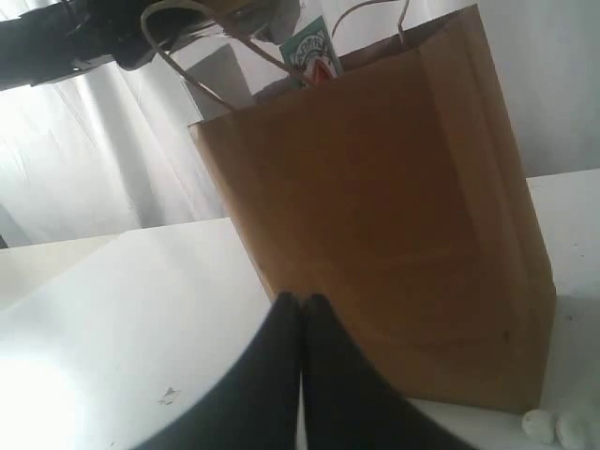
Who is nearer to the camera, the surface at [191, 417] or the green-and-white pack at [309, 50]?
surface at [191, 417]

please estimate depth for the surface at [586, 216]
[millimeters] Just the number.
535

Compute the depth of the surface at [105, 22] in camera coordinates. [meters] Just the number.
0.314

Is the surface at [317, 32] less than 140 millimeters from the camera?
No

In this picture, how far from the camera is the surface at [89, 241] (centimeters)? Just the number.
146.1

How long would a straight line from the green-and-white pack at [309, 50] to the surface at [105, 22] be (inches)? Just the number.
5.5

